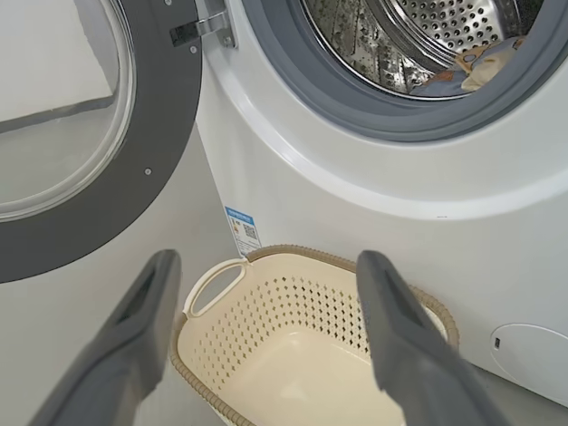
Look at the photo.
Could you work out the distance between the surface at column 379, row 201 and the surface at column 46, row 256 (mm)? 370 mm
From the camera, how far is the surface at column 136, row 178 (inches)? 19.6 in
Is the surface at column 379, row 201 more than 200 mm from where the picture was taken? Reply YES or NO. YES
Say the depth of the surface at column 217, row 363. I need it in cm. 56.6 cm
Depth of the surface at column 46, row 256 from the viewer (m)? 0.472 m
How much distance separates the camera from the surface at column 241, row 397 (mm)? 574 mm
